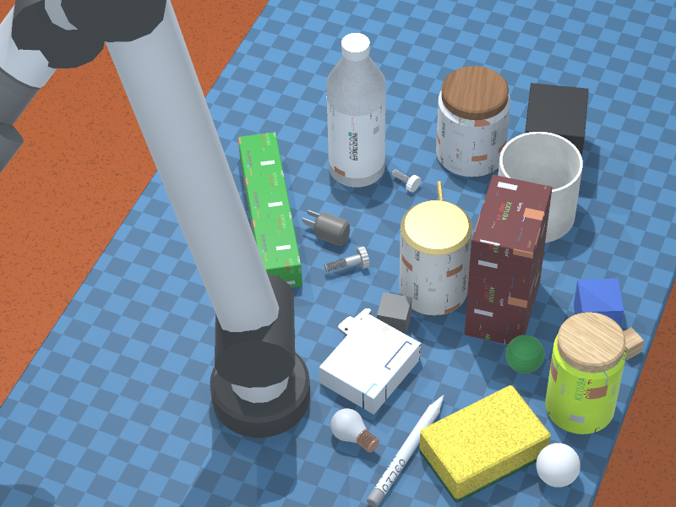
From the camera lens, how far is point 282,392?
1613 millimetres

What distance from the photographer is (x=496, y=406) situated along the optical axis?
159.3 centimetres

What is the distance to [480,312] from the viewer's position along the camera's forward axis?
1660mm

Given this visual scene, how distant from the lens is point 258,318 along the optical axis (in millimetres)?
1504

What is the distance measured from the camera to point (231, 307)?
4.866ft

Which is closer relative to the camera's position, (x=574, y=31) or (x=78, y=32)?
(x=78, y=32)

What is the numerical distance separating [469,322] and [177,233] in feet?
1.149

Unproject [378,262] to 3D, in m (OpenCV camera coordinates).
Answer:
(0.045, 0.010, 1.763)

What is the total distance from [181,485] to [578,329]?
0.419 metres

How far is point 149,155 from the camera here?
108.27 inches

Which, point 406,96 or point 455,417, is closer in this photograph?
point 455,417

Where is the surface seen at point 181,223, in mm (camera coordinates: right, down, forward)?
(-138, -26, 1407)

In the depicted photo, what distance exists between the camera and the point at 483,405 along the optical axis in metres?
1.594

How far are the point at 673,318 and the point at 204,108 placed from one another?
1368 millimetres

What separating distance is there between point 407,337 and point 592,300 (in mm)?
197

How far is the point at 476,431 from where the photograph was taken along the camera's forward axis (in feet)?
5.166

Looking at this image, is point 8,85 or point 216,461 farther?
point 216,461
